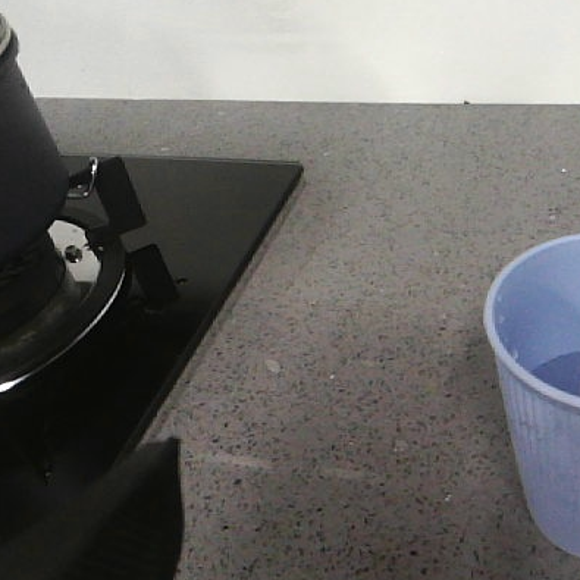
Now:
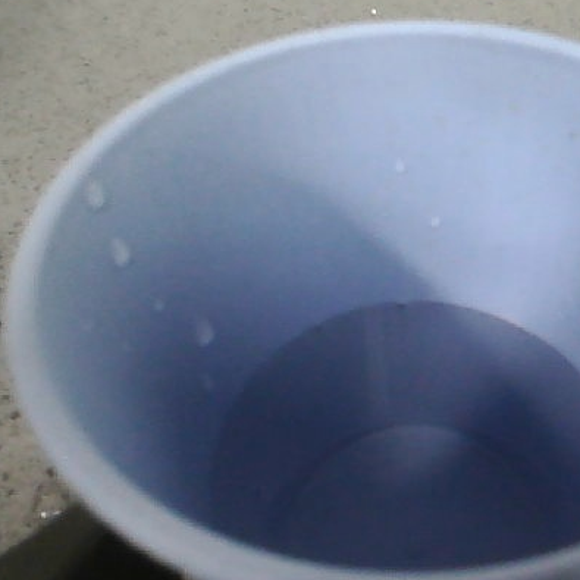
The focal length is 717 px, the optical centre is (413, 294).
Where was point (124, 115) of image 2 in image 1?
[503, 269]
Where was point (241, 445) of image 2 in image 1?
hidden
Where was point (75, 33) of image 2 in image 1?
[373, 181]
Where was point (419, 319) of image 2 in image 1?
out of view
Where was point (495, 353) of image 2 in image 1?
out of view
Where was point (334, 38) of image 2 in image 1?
[579, 238]
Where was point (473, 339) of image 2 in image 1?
out of view
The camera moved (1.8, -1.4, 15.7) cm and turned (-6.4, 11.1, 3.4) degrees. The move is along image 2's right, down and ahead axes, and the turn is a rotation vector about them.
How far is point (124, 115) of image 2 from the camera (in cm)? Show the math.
In image 1: (503, 269)
Lens distortion: small
Without the rotation = (503, 269) rotated by (6.4, -11.1, -3.4) degrees = (360, 187)
Parallax in x = 360 - 124 = 236 px
Pixels from centre = 360 - 413 = -53 px
Depth = (focal length × move right - pixels from centre × move ahead) / parallax = (717 × 1.8 - (-53) × 15.7) / 236 = (1290.6 - (-832.1)) / 236 = 2122.7 / 236 = 9.0 cm
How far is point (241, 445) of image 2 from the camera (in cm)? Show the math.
In image 1: hidden, so can't triangulate
Depth by eye ≈ 12.9 cm
